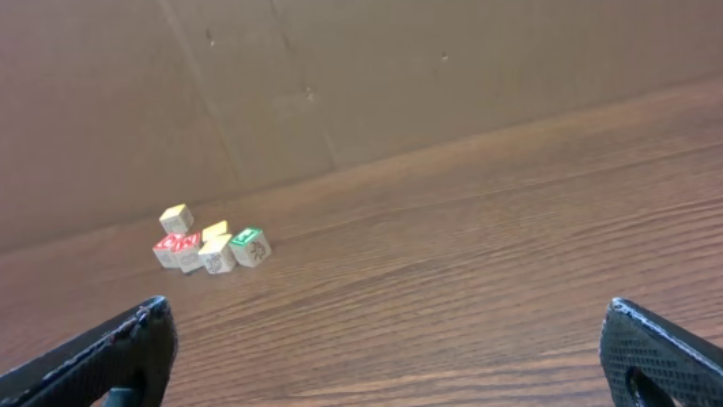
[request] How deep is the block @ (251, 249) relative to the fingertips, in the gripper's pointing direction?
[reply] 325mm.
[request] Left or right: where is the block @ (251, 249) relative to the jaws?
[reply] Left, judging by the image.
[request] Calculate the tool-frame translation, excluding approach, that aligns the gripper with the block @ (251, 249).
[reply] Go 149mm to the left and 218mm down.
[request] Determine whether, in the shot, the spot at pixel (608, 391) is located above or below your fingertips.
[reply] In the shot, the spot at pixel (608, 391) is below the fingertips.
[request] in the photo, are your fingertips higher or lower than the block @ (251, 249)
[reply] The fingertips are lower in the photo.
